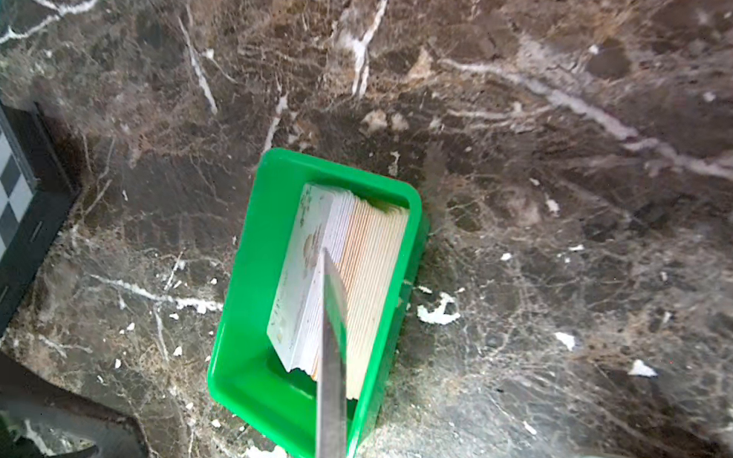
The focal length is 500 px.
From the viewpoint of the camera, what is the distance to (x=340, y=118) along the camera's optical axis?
0.288m

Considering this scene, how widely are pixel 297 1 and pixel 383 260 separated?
17.4cm

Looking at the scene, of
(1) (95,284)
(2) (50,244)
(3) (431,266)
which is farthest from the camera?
(2) (50,244)

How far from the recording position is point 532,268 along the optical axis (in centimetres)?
23.5

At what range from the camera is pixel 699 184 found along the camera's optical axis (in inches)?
8.24

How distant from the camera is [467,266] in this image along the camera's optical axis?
0.249 metres

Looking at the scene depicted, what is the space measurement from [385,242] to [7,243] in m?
0.352

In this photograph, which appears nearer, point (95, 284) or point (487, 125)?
point (487, 125)

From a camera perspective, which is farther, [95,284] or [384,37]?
[95,284]

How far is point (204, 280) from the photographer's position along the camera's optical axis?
1.086 ft

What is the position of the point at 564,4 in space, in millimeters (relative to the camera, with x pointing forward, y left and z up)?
(236, -87, 95)

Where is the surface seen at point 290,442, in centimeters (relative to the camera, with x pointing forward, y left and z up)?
(24.1, 3.8, -9.7)

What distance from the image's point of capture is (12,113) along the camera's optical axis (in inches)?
16.45

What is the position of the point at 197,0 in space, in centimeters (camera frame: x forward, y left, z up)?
(35.3, 12.5, 15.7)

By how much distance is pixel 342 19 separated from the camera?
292 mm

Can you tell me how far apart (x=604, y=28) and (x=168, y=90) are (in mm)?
285

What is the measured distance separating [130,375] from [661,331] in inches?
13.27

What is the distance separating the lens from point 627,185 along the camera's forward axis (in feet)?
0.723

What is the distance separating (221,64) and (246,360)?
188 millimetres

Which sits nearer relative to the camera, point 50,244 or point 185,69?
point 185,69

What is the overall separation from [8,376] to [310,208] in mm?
149

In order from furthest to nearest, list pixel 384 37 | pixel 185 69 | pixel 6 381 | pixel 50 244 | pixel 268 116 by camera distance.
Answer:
pixel 50 244 → pixel 185 69 → pixel 268 116 → pixel 384 37 → pixel 6 381

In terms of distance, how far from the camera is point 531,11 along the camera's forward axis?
243 mm
